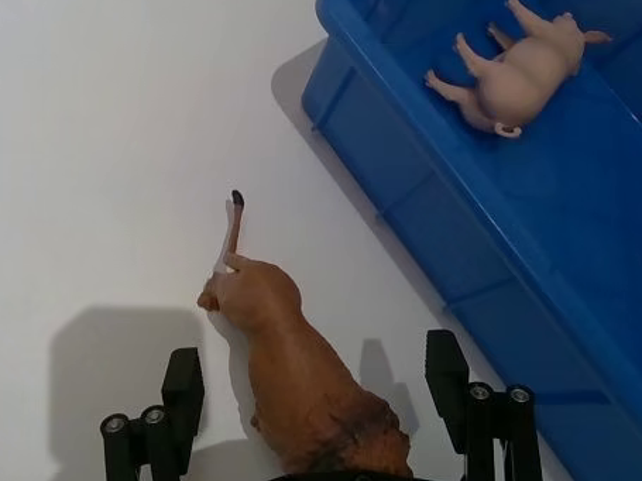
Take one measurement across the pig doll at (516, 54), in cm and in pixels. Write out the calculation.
Physical size ≈ 6.3 cm
Edge pixels: (462, 113), (551, 18)
Size in pixels = sqrt((551 - 462)^2 + (113 - 18)^2) = 130 px
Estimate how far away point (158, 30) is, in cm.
24.5
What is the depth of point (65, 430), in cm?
18.1
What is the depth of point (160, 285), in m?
0.206
